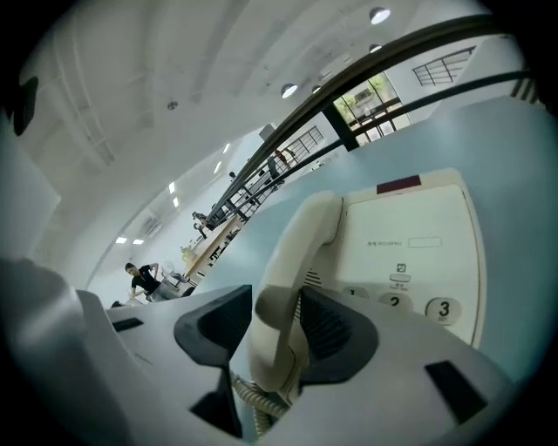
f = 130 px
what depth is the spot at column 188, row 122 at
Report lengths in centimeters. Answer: 254.7 centimeters
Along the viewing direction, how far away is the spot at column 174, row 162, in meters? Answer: 2.495 meters
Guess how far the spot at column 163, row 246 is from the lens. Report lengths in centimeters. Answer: 534.5 centimeters
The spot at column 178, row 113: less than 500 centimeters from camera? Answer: yes
